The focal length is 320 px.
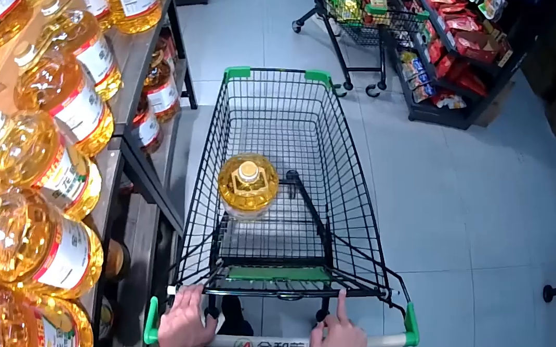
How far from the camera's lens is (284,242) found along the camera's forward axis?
1120 millimetres

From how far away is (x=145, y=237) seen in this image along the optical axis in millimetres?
1031

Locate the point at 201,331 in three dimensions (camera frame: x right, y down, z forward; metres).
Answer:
(-0.125, 0.263, 0.476)

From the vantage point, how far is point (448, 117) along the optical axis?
1990 millimetres

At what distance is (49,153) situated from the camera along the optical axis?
473 mm

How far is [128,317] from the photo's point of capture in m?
0.89

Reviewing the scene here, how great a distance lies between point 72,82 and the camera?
0.55 meters

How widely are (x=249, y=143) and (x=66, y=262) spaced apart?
85.7 centimetres

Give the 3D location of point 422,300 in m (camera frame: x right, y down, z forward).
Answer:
(0.794, 0.641, 1.483)

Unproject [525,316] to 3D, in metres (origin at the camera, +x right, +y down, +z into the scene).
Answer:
(1.712, 0.844, 1.489)

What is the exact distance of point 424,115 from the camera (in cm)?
195.6

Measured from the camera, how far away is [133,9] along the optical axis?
871 mm

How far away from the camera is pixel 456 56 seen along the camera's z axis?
1556 mm

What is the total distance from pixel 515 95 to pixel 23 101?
254.7cm
